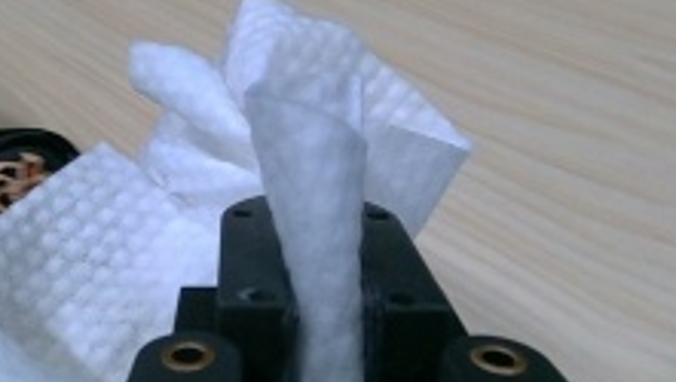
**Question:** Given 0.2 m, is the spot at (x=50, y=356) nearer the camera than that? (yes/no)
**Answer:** yes

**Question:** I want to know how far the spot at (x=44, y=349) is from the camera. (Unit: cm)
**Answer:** 10.3 cm

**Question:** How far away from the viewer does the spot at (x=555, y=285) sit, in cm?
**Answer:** 19.2 cm

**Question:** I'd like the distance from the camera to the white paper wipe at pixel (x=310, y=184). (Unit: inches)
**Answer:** 3.4 in

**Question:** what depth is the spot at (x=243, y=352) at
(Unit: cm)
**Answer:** 7.5 cm

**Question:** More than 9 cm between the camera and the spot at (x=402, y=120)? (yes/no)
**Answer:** yes

